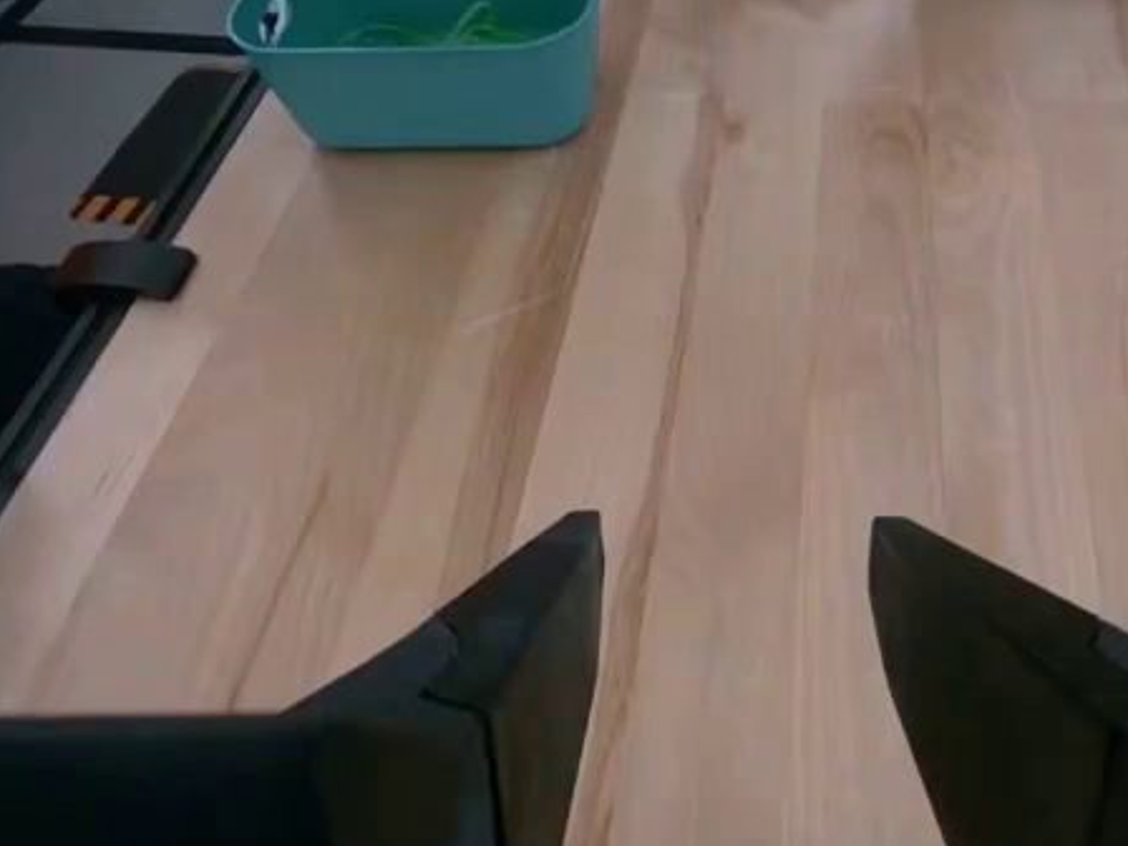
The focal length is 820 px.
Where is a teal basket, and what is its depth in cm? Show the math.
Pixel: (489, 94)
Opposite edges: (245, 50), (595, 50)
Size in the image = 595 - 245 = 350 px
Real size ≈ 14.0 cm
Depth = focal length * real size / size in the image = 820 * 14.0 / 350 = 32.8 cm
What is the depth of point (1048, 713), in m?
0.067
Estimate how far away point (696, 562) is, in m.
0.261
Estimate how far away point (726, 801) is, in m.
0.223
